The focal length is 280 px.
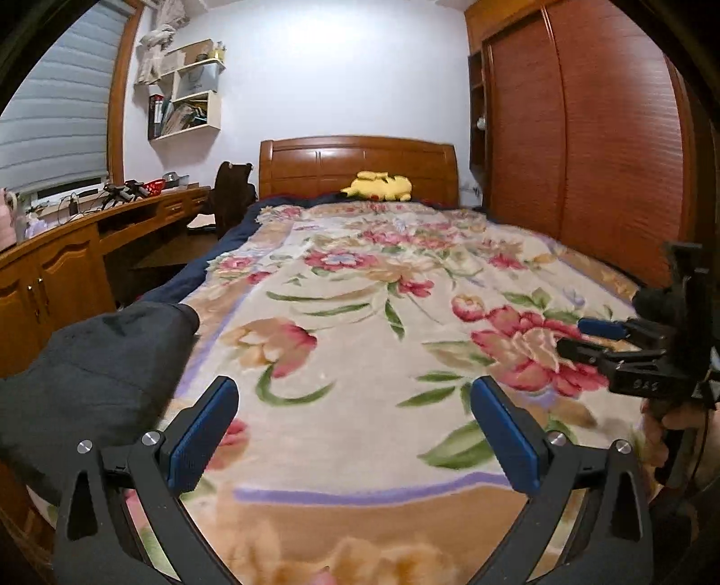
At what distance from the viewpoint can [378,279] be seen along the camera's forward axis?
0.59 m

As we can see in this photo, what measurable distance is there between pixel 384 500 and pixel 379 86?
2.15 meters

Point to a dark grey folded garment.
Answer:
(95, 365)

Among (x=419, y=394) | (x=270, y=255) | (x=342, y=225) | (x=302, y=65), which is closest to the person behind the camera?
(x=419, y=394)

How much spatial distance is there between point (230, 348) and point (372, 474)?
255mm

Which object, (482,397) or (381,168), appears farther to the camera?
(381,168)

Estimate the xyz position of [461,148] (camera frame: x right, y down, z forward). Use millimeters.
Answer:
(789, -1179, 1775)

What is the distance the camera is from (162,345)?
0.898 feet

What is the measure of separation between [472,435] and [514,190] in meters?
1.53

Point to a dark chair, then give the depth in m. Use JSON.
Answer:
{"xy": [232, 191], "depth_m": 1.130}

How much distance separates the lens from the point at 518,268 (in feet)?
2.21

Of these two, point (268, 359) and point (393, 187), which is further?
point (393, 187)

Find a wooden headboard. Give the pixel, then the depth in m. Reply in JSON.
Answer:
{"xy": [360, 167], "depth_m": 1.683}

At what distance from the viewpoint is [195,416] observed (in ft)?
0.26

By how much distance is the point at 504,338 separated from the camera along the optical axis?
0.39 meters

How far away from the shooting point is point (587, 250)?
2.788 ft

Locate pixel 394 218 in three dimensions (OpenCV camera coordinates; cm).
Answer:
(18.1, -40.4, 125.9)

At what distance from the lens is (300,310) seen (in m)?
0.45

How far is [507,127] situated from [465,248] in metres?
1.06

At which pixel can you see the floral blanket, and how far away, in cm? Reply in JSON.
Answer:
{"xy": [383, 293], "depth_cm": 52.5}

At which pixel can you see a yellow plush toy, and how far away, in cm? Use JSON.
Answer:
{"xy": [380, 186], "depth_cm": 157.0}

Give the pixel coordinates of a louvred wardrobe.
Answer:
(585, 135)

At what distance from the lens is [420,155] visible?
5.696 feet
